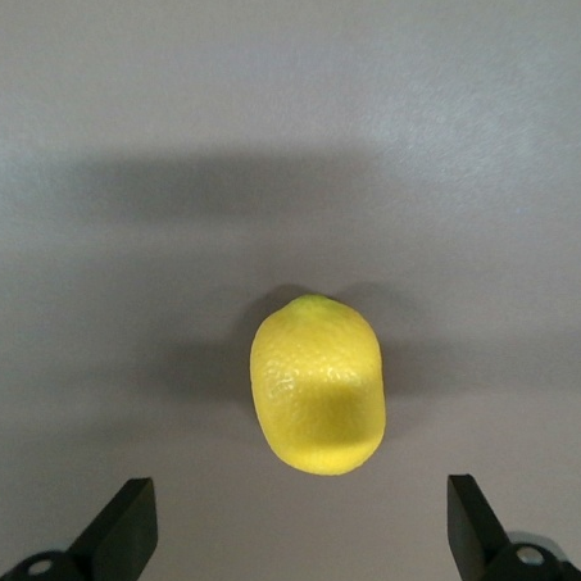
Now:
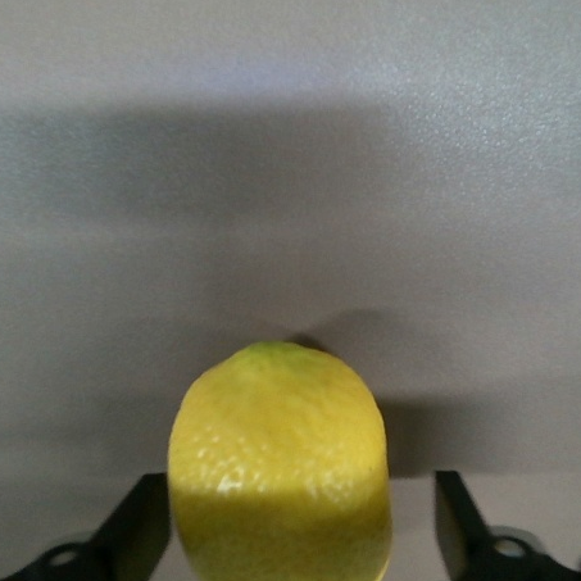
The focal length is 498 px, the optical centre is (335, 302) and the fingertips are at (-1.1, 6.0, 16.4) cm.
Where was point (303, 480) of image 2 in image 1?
[334, 366]
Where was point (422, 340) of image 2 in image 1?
[406, 303]
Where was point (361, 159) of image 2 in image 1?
[365, 187]
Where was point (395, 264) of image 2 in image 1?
[388, 253]
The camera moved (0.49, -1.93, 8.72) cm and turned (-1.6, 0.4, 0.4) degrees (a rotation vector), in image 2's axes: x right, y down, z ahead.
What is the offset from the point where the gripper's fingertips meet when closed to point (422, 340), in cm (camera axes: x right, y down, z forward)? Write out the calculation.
Match in image 1: (406, 303)
Lens distortion: small
With the camera's turn undone = (406, 303) rotated by (1.6, -0.4, -0.4) degrees = (402, 289)
Parallax in y = 289 − 340 = -51 px
Pixels from centre = 289 − 302 = -13 px
Depth = (focal length × move down − pixels from centre × move ahead) ÷ parallax = (498 × (-1.93) − (-13) × 8.72) ÷ (-51) = (-961.14 − (-113.36)) ÷ (-51) = -847.78 ÷ (-51) = 16.6 cm
Right of the camera = (x − centre x) × depth ÷ focal length = (422 − 335) × 16.6 ÷ 498 = 2.9 cm
Down from the camera = (y − centre y) × depth ÷ focal length = (340 − 302) × 16.6 ÷ 498 = 1.3 cm
From the fingertips = (right, down, depth) − fingertips = (2.9, 1.3, 16.6) − (-1.1, 6.0, 16.4) = (4.0, -4.7, 0.2) cm
Between the fingers? no
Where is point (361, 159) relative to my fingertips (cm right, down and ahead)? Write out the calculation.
Match in image 1: (365, 187)
Lens distortion: small, but there's too little parallax to triangulate reliably
Estimated depth ≈ 14.4 cm
Right of the camera = (x − centre x) × depth ÷ focal length = (361 − 335) × 14.4 ÷ 498 = 0.8 cm
Down from the camera = (y − centre y) × depth ÷ focal length = (159 − 302) × 14.4 ÷ 498 = -4.1 cm
From the fingertips = (right, down, depth) − fingertips = (0.8, -4.1, 14.4) − (-1.1, 6.0, 16.4) = (1.9, -10.1, -2.0) cm
Between the fingers? no
